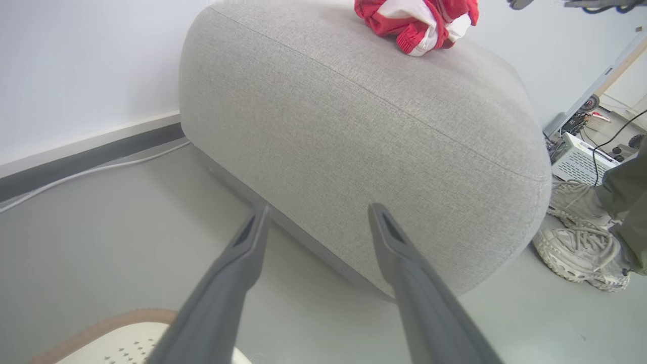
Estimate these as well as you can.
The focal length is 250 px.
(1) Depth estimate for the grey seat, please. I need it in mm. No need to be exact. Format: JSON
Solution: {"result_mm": 275}
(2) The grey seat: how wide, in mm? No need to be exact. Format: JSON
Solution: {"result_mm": 329}
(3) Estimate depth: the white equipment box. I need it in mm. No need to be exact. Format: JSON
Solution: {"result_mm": 1004}
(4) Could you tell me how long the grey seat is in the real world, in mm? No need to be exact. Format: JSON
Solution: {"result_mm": 516}
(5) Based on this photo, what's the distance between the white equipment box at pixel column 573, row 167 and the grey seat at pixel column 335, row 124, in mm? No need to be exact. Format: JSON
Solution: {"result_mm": 1273}
